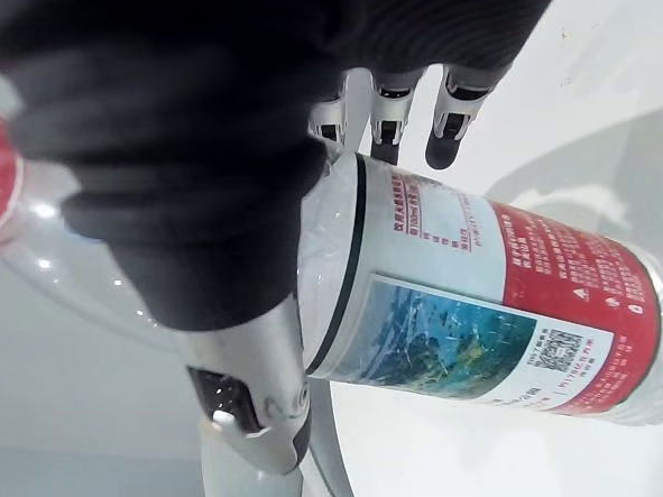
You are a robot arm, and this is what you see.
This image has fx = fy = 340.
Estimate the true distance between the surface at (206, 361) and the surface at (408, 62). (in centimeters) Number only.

7.0

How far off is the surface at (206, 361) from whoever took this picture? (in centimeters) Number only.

6.8

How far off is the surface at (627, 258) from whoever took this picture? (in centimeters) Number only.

11.9

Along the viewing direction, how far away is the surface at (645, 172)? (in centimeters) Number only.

14.5

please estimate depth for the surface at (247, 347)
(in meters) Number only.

0.065

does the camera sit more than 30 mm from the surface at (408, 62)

Yes.

